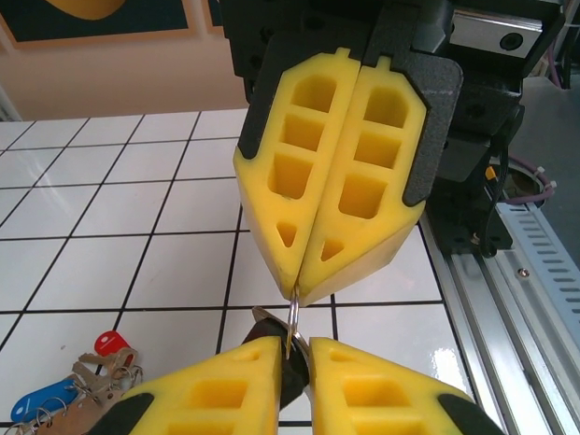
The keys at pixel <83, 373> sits 12 inches from the camera.
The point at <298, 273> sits 4 inches from the camera.
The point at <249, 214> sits 4 inches from the camera.
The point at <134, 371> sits 12 inches from the camera.
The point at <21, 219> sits 18 inches from the camera.
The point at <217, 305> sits 14 inches from the camera.
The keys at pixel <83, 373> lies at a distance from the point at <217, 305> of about 5 inches.
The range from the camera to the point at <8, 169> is 21 inches.
